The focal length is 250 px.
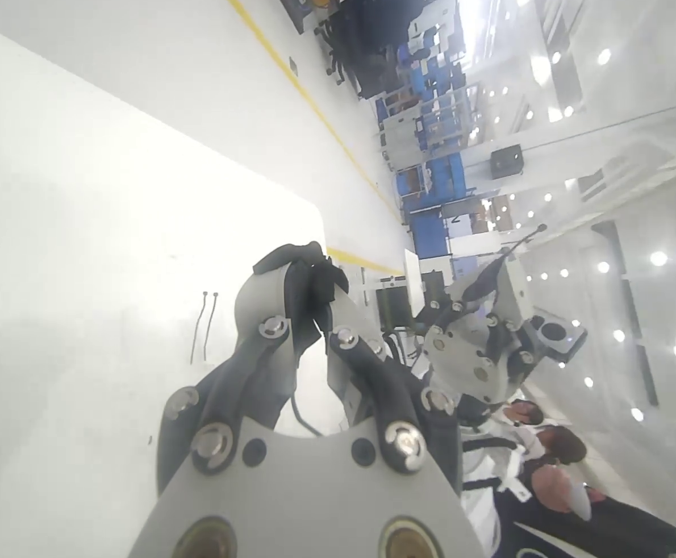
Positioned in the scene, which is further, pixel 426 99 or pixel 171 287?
pixel 426 99

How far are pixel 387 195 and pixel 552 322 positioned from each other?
17.525ft

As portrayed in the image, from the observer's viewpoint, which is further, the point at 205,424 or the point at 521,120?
the point at 521,120

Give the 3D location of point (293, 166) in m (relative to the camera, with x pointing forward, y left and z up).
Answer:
(2.005, 0.374, 0.916)

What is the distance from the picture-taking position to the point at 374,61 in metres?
3.38

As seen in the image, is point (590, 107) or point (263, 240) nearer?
point (263, 240)

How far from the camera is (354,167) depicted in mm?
3537

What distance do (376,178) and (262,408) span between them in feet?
16.04

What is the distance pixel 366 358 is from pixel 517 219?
755.2cm

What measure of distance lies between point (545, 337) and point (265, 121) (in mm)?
1979

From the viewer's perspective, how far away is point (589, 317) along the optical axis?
224.51 inches

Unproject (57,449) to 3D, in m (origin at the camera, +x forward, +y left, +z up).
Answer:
(0.195, 0.236, -0.143)

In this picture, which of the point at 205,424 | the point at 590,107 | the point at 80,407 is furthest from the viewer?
the point at 590,107

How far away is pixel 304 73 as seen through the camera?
94.07 inches

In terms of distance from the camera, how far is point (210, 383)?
0.08 m

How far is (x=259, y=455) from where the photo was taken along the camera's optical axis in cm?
6.0

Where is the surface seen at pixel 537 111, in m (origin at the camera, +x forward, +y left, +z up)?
(5.039, -3.699, 3.167)

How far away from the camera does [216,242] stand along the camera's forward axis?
14.90 inches

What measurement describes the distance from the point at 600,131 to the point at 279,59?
212.44 inches

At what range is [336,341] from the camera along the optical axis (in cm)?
9.1

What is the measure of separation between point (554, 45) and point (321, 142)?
5.27m

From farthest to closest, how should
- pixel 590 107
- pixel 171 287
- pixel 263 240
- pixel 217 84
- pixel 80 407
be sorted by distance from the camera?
pixel 590 107, pixel 217 84, pixel 263 240, pixel 171 287, pixel 80 407

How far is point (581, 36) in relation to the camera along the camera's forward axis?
14.808ft
